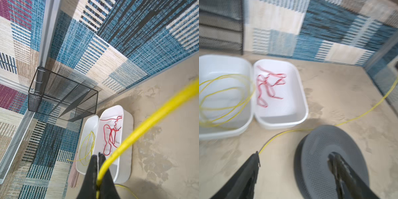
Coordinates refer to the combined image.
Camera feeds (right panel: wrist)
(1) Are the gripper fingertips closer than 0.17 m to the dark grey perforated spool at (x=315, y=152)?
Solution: no
